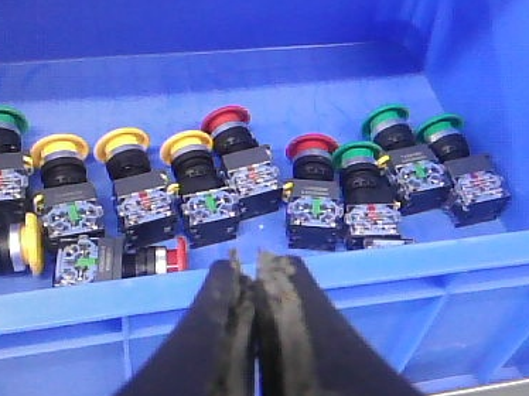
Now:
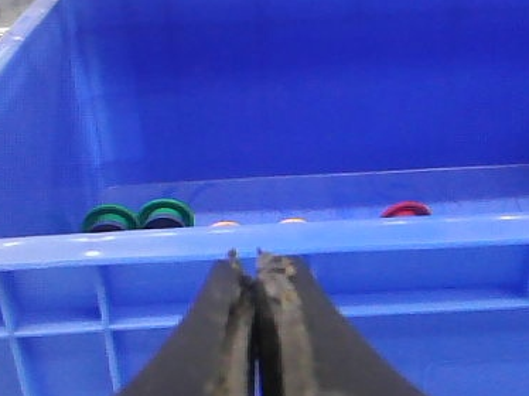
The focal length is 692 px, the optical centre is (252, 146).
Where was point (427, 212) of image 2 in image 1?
[247, 115]
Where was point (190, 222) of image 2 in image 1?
[24, 132]
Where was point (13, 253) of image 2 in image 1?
out of view
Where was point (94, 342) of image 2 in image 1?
out of view
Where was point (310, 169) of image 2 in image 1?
[143, 49]
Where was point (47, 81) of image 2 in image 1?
out of view
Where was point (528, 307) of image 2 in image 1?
hidden
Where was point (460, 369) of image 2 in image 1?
hidden
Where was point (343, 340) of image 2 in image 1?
on the gripper
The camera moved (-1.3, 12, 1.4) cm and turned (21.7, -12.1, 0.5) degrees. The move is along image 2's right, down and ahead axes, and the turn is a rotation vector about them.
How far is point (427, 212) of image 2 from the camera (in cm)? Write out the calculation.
Same point in image 1: (247, 115)
Lens distortion: small
Corrected for the turn = (247, 115) rotated by (-21.7, 12.1, -0.5) degrees = (402, 389)
Disparity in y = 389 − 212 = 177 px
Pixels from centre = 389 − 146 = 243 px
Depth = (focal length × move down − pixels from centre × move ahead) / disparity = (692 × 12 − 243 × 1.4) / 177 = (8304 − 340.2) / 177 = 7963.8 / 177 = 45.0 cm
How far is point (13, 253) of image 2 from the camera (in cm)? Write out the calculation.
Same point in image 1: out of view, so can't triangulate
Depth ≈ 20.4 cm
